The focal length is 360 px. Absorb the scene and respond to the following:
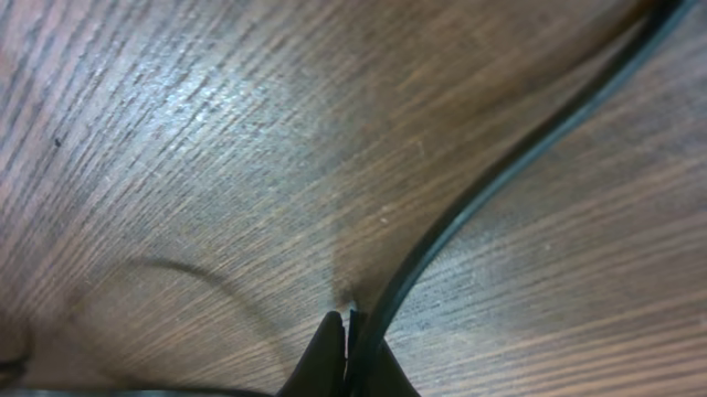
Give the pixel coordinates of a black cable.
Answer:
(518,165)

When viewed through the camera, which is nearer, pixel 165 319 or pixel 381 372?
pixel 381 372

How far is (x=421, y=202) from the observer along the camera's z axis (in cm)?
7.5

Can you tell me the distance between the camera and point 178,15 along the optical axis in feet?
0.20

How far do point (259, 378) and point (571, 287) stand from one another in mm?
109

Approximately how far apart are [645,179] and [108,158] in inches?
4.38

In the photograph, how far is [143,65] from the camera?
68mm

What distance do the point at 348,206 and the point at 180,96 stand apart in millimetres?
41

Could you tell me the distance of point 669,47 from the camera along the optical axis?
0.05 metres

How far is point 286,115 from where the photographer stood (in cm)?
6.9

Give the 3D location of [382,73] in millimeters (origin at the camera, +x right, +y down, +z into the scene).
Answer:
(6, -21, 61)

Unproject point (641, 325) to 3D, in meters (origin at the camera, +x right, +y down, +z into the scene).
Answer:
(0.069, 0.030, 0.084)

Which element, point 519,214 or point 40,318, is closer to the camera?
point 519,214

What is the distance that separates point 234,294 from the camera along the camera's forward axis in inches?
4.13

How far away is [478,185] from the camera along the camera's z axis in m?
0.07

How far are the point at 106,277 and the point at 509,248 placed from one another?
0.12 metres

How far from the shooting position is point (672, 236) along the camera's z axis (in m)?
0.07

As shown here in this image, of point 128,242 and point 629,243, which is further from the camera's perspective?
point 128,242
